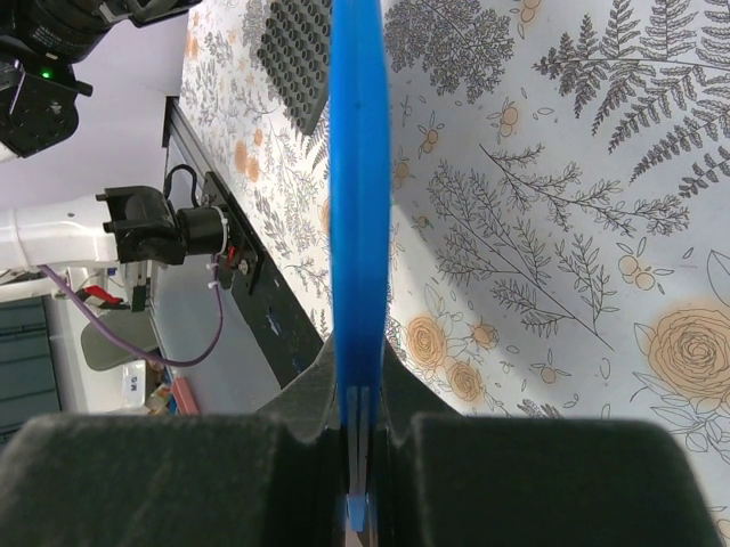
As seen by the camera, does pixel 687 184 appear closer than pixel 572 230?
Yes

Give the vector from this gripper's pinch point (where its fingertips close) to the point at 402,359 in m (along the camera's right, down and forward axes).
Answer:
(0.030, 0.045, 0.205)

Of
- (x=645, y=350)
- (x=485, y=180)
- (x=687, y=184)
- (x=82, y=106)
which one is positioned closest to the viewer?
(x=687, y=184)

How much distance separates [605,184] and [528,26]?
0.10m

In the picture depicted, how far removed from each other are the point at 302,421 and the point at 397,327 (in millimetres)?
282

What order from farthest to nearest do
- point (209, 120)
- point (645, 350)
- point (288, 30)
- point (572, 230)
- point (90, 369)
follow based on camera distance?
point (90, 369) → point (209, 120) → point (288, 30) → point (572, 230) → point (645, 350)

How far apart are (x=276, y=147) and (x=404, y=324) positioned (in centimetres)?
25.1

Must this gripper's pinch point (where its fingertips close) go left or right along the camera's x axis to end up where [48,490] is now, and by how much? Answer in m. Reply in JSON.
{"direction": "left", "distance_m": 0.021}

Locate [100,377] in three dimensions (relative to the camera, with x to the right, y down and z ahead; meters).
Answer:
(-1.361, 0.510, 2.283)

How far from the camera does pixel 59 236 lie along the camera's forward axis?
0.47 meters

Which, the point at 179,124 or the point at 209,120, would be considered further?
the point at 179,124

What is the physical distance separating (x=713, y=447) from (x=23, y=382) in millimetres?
2792

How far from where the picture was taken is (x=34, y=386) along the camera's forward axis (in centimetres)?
222.2

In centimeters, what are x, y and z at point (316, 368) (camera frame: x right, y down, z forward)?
(-1.1, 2.1, 10.5)

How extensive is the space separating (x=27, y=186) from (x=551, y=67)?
32.14 inches

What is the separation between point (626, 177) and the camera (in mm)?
210

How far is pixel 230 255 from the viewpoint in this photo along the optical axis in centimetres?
59.0

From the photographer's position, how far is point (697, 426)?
198 millimetres

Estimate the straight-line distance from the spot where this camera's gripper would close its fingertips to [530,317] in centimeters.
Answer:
14.6

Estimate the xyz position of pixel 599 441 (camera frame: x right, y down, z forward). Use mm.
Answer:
(17, 12, 33)

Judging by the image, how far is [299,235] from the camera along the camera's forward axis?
18.09 inches

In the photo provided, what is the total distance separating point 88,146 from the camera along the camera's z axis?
28.81 inches

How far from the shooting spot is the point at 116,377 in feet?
7.54

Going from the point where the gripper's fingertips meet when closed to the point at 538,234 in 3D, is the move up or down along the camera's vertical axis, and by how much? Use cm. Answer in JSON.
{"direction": "up", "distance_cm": 4.4}

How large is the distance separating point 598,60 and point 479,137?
0.07 meters

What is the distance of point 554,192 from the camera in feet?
0.78

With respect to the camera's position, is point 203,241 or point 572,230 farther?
point 203,241
